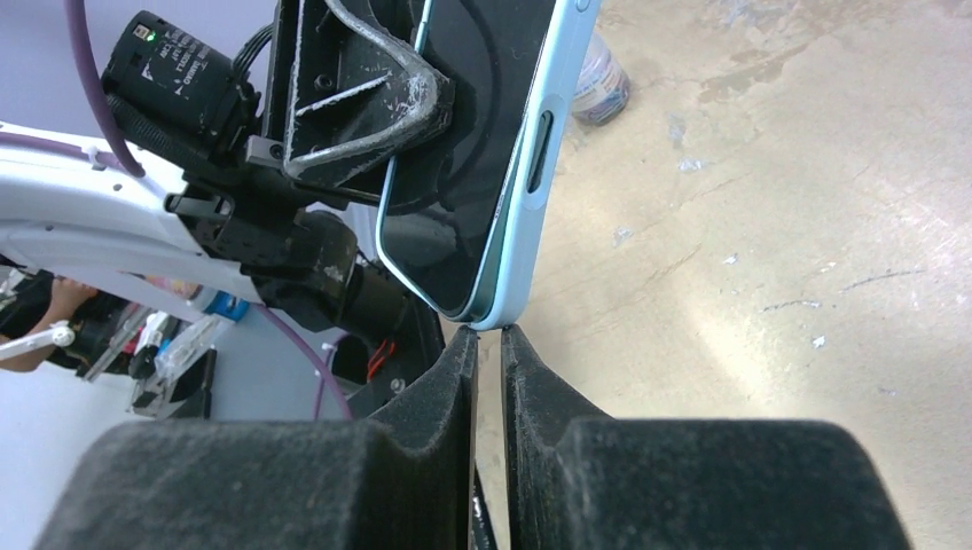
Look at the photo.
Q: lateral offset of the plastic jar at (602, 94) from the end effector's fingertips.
right: 0.09 m
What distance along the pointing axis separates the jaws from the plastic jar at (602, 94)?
0.30 m
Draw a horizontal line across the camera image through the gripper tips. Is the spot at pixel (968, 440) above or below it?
below
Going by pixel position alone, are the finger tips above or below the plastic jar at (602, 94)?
below
